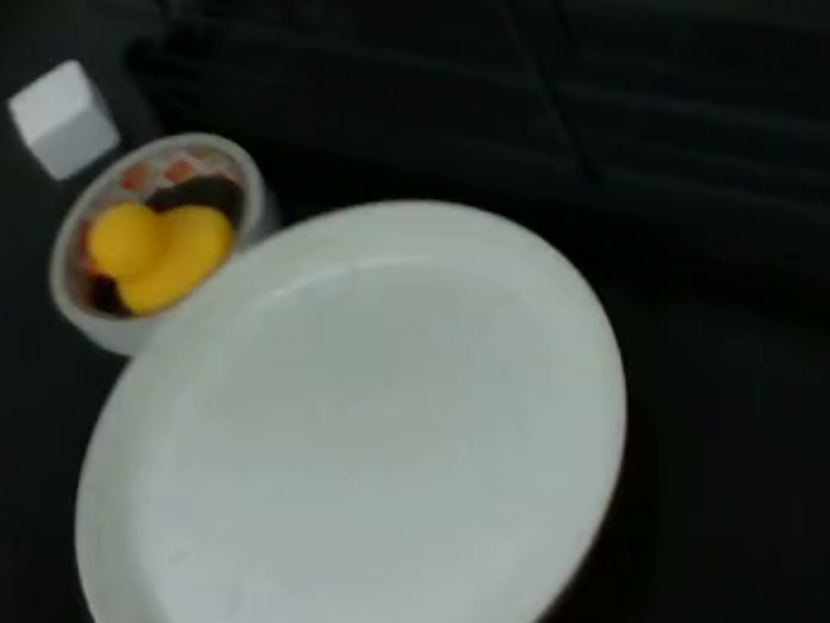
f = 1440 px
Hit the rack at column 783, row 96 from its right side, as seen in the image: would it move toward the picture's middle?
yes

If one were laid flat on top of the other, which could end up completely hidden from above, the duck or the white plate at column 350, row 464?
the duck

Does the duck need a smaller clear spot on the shelf than the white plate at column 350, row 464 before the robot sets it down?
yes

